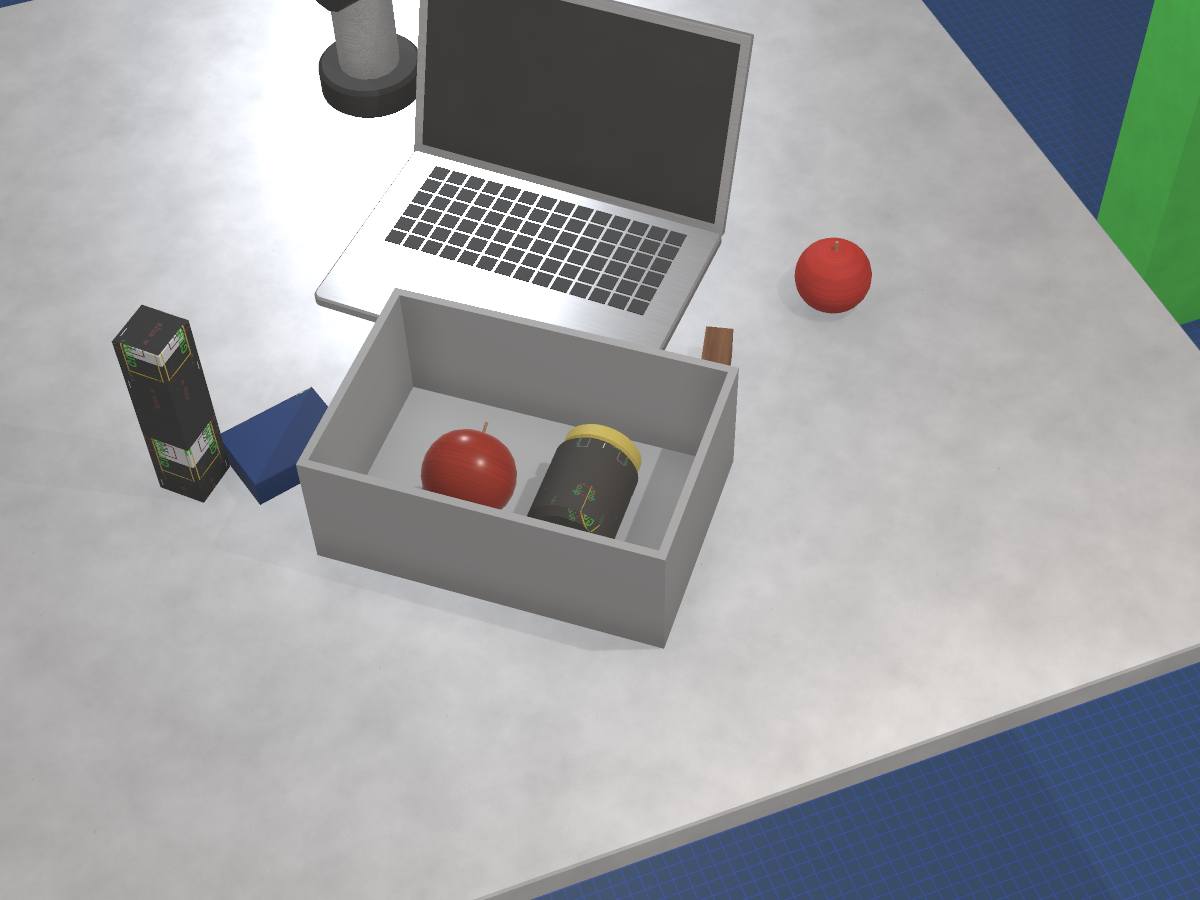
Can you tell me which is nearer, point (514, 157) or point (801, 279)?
point (801, 279)

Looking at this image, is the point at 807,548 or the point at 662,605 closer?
the point at 662,605

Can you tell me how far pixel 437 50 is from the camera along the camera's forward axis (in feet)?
5.694

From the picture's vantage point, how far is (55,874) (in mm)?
1334

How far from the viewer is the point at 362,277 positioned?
169.6cm

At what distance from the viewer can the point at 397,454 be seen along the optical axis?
1573 millimetres

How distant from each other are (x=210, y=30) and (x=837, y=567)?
3.071 feet

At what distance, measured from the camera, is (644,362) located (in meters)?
1.494

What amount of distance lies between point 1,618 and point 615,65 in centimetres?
72.4

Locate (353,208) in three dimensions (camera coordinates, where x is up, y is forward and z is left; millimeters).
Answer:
(234, 1772, 239)

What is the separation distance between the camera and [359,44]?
5.923ft

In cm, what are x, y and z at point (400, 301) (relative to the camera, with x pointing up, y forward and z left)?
(12.5, 153.7, 16.8)

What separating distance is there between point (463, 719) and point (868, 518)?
0.380 meters

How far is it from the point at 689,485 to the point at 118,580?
481 mm

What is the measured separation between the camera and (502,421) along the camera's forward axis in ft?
5.230

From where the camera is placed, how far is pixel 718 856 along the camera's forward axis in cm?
232.6

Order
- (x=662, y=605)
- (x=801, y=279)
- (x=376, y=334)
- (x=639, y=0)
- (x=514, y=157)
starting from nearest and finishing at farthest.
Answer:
(x=662, y=605), (x=376, y=334), (x=801, y=279), (x=514, y=157), (x=639, y=0)
